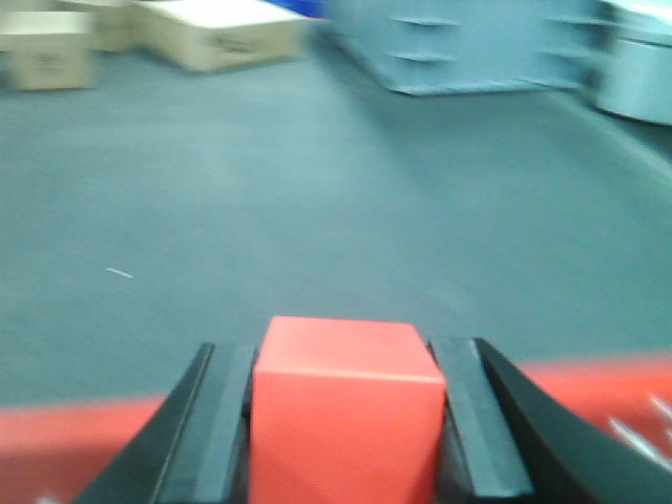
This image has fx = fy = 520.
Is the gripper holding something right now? Yes, it has a block between its fingers.
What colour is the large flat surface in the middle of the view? It is a dark grey-green.
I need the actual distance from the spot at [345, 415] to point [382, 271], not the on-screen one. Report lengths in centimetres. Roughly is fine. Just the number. 38
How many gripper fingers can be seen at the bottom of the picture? There are two gripper fingers.
